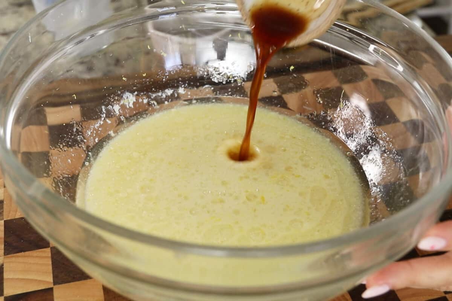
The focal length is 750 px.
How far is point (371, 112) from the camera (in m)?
0.47
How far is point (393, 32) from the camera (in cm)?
45.0
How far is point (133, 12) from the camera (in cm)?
47.4
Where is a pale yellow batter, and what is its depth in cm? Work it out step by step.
Location: (219, 187)
Opposite edges: (90, 171), (362, 189)
Size in pixels = √((362 − 90)² + (189 − 171)²) = 273 px
Real size ≈ 15.8 cm
Depth = focal length × real size ÷ size in pixels = 750 × 15.8 ÷ 273 = 43.4 cm
